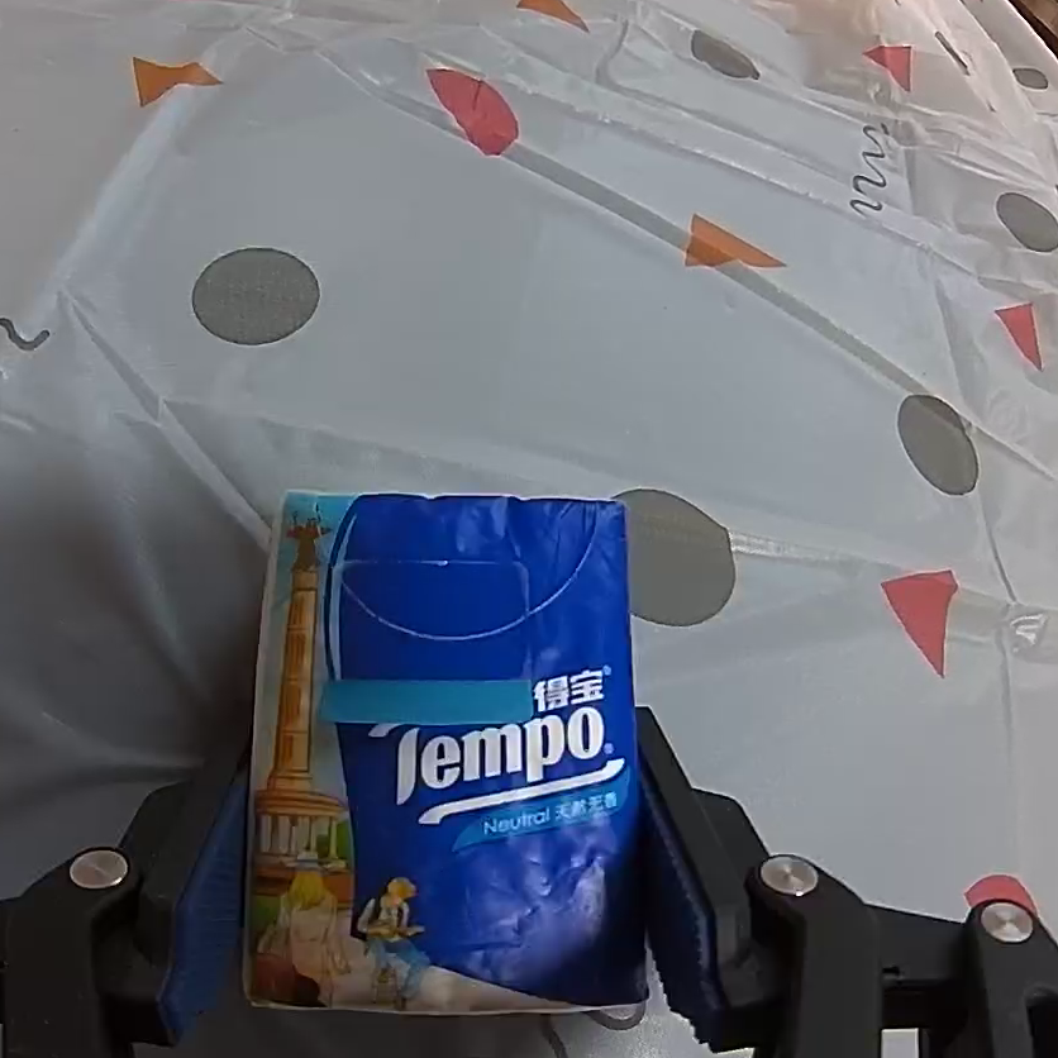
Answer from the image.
- Jaw opening for the blue tissue pack? Roughly is fine.
- Edge to edge, the blue tissue pack spans 5cm.
- Looking at this photo, what's the depth of the blue tissue pack? Roughly is fine.
- The range from the camera to the blue tissue pack is 9cm.
